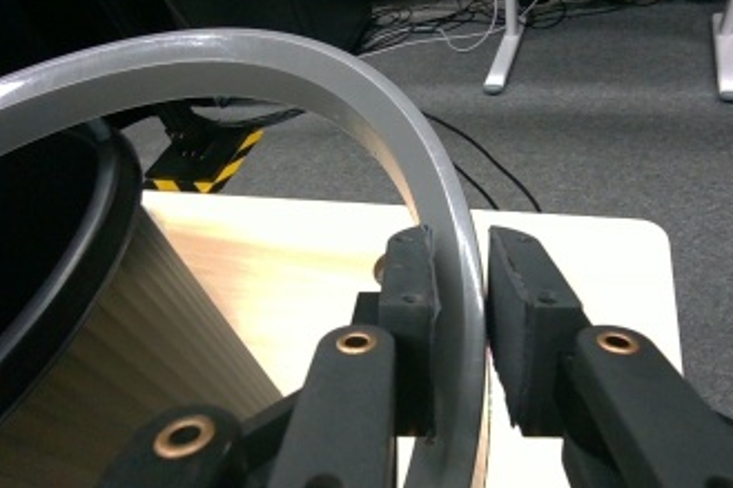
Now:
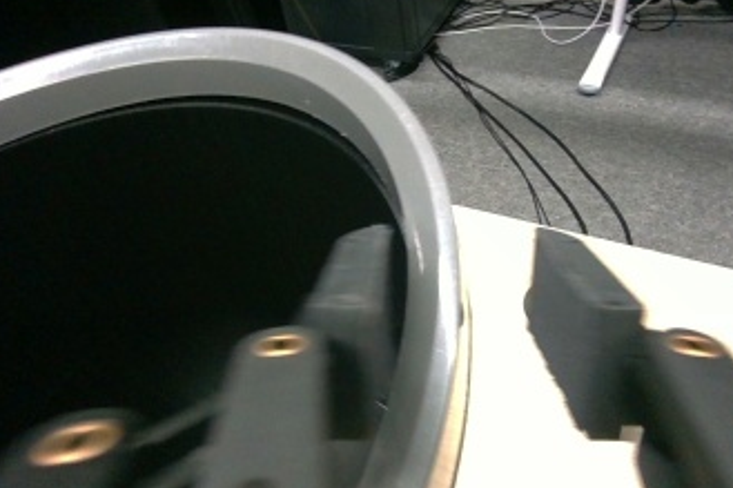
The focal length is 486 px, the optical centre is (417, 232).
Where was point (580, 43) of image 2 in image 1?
[482, 48]
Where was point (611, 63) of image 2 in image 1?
[511, 62]
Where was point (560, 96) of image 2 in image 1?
[469, 99]
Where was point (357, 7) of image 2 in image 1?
hidden
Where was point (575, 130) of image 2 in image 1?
[486, 127]
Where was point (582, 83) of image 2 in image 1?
[486, 84]
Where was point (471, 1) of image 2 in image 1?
[379, 23]
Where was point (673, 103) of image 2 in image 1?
[571, 90]
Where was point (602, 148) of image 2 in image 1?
[511, 140]
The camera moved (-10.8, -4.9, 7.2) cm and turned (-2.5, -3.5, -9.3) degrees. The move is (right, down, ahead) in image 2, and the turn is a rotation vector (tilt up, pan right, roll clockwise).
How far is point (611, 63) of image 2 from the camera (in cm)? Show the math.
In image 1: (511, 62)
Lens distortion: small
With the camera's turn undone = (511, 62) rotated by (2.5, 3.5, 9.3) degrees = (573, 56)
Disparity in x = 573 - 611 = -38 px
Pixels from centre = 573 - 417 = 156 px
Depth = (focal length × move right - pixels from centre × move ahead) / disparity = (486 × (-10.8) - 156 × 7.2) / (-38) = (-5248.8 - 1123.2) / (-38) = -6372 / (-38) = 167.7 cm
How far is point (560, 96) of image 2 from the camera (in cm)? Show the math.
In image 1: (469, 99)
Lens distortion: small
With the camera's turn undone = (469, 99) rotated by (2.5, 3.5, 9.3) degrees = (523, 87)
Disparity in x = 523 - 560 = -37 px
Pixels from centre = 523 - 417 = 106 px
Depth = (focal length × move right - pixels from centre × move ahead) / disparity = (486 × (-10.8) - 106 × 7.2) / (-37) = (-5248.8 - 763.2) / (-37) = -6012 / (-37) = 162.5 cm
